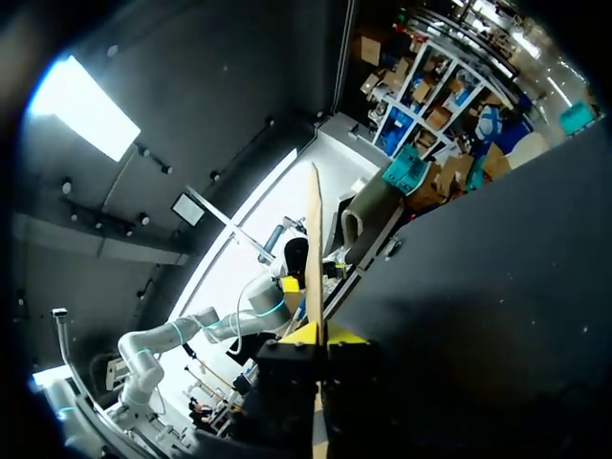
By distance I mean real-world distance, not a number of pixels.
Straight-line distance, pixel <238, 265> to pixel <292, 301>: 5.7 ft.
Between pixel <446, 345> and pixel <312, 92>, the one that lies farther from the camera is pixel <312, 92>.
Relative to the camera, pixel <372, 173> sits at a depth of 11.6 ft.
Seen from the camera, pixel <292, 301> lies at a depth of 6.4 ft.
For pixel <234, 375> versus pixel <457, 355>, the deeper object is pixel <234, 375>.
